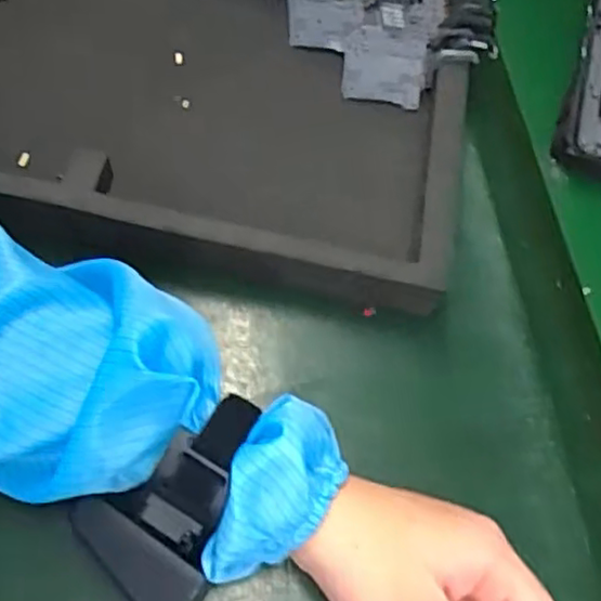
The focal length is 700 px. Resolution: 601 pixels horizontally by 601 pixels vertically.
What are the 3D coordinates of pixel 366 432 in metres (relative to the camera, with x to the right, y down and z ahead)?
(0.035, 0.070, 0.397)

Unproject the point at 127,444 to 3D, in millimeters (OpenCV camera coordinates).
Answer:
(-75, 61, 306)

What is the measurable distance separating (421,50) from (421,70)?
0.044 feet

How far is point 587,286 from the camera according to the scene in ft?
1.485

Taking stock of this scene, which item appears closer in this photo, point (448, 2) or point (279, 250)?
point (279, 250)

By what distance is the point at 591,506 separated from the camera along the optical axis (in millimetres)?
387

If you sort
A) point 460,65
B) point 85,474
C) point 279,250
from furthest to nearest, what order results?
point 460,65
point 279,250
point 85,474

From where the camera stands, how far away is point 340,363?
40.8 centimetres

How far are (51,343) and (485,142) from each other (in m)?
0.302

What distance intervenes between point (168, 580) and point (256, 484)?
0.067m

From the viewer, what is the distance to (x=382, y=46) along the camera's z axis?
17.93 inches

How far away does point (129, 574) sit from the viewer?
1.070 feet

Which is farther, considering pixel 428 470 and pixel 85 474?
pixel 428 470

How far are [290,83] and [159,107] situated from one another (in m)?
0.090

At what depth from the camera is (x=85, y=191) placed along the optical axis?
1.269ft

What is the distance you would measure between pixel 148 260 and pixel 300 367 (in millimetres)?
107

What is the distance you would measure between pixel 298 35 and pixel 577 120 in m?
0.200

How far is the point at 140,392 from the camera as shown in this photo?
0.974ft

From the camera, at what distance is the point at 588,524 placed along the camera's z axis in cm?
38.3

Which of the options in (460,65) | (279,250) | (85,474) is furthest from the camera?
(460,65)

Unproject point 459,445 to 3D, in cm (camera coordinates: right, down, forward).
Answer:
(8.4, 7.6, 39.5)

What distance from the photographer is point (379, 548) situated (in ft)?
0.997
